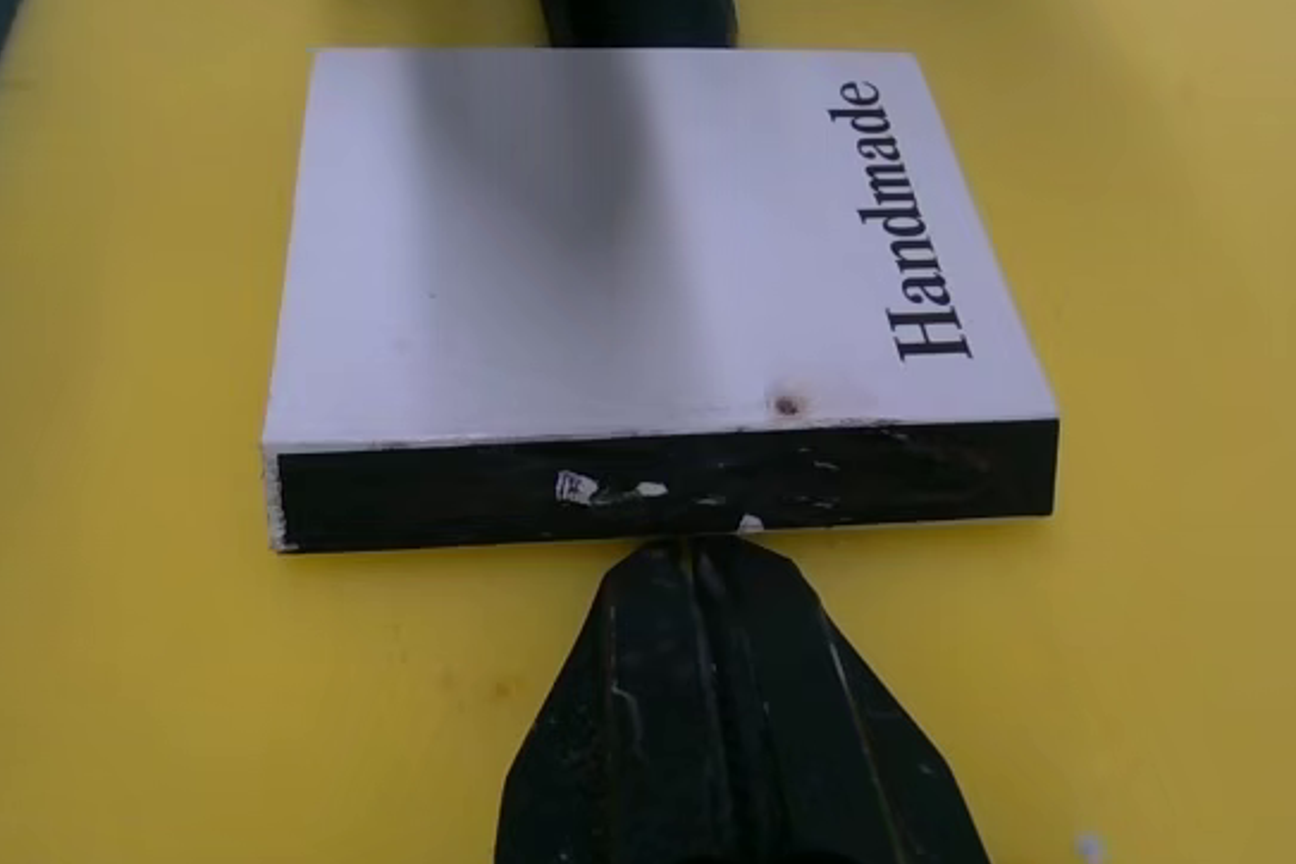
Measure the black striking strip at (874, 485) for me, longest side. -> Approx. 8.3 centimeters
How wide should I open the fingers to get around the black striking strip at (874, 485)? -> Approx. 1.0 centimeters
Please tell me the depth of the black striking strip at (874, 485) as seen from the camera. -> Approx. 10.0 centimeters
